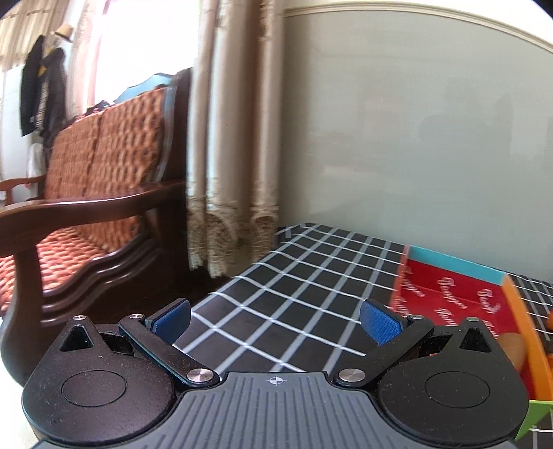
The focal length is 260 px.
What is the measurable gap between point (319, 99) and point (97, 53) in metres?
1.671

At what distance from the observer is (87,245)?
0.757 m

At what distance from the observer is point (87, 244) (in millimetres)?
765

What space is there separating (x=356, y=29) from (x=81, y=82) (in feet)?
5.563

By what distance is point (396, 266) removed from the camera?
396 millimetres

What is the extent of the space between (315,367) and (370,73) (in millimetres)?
557

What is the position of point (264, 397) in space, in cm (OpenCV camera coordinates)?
(-0.3, 3.8, 5.3)

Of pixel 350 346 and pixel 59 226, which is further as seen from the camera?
pixel 59 226

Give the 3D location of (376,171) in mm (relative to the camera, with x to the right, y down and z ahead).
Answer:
(215, -145, 515)

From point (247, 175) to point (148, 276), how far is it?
1.178 feet

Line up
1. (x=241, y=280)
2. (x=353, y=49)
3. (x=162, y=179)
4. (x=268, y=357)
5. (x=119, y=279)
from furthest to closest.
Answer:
(x=162, y=179) > (x=119, y=279) > (x=353, y=49) > (x=241, y=280) > (x=268, y=357)

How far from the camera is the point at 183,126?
59.2cm

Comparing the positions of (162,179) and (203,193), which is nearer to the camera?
(203,193)

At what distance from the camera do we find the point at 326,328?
25.7 centimetres

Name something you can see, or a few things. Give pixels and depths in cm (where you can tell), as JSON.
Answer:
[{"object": "pale yellowish fruit", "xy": [515, 348]}, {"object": "beige curtain", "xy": [235, 138], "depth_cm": 51.4}, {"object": "orange fruit", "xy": [550, 322]}, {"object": "box", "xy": [449, 294], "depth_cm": 30.7}, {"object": "black checked tablecloth", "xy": [294, 294], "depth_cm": 31.4}]

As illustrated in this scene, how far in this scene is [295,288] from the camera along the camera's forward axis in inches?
12.82

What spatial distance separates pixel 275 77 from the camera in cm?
48.6

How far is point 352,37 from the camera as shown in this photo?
0.435 metres
